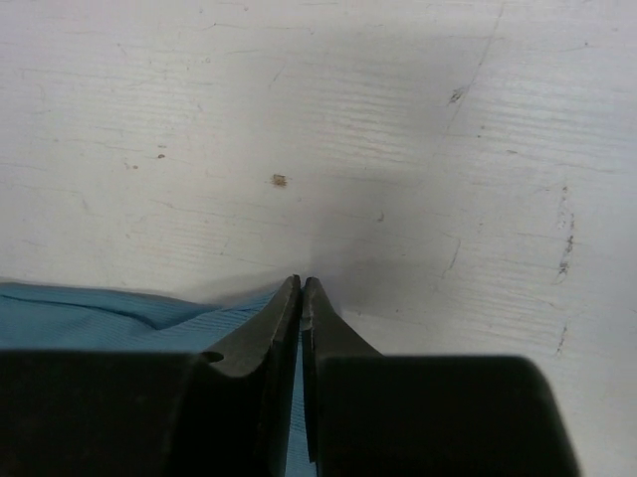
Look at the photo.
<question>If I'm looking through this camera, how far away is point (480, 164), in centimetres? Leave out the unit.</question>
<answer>13.9</answer>
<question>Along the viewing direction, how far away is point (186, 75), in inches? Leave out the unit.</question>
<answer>6.2</answer>
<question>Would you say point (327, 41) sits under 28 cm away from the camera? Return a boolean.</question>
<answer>True</answer>
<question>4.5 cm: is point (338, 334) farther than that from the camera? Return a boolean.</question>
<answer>True</answer>
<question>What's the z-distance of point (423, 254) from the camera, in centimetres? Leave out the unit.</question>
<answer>15.4</answer>
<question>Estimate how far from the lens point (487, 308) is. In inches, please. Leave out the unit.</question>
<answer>6.0</answer>
